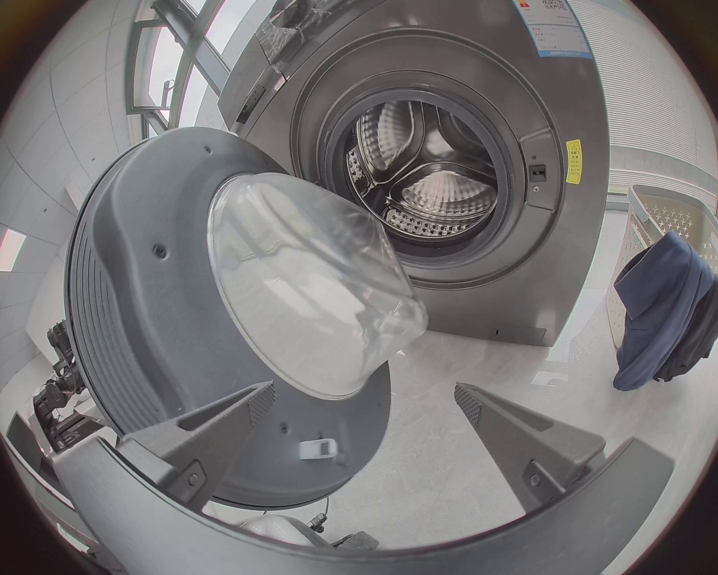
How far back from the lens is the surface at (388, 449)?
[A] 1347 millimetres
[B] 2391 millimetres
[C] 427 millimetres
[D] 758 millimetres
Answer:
[C] 427 millimetres
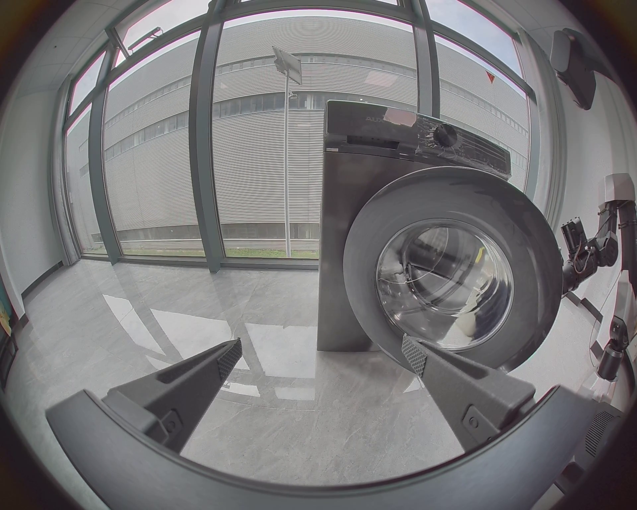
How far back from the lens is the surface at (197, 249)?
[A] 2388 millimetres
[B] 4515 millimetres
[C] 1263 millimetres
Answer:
[C] 1263 millimetres
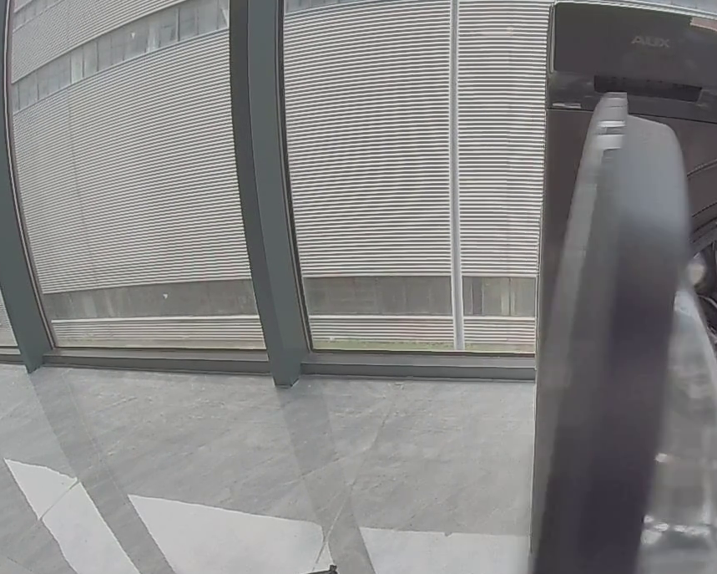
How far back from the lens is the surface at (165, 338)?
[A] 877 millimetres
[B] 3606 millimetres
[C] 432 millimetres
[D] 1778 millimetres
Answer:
[D] 1778 millimetres
